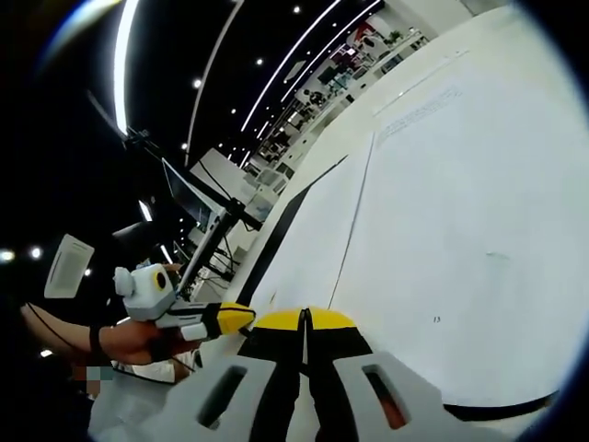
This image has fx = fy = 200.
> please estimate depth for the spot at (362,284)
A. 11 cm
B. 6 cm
A. 11 cm
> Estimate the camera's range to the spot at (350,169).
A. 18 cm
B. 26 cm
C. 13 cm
B. 26 cm
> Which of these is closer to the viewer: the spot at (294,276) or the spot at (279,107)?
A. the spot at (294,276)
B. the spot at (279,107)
A. the spot at (294,276)
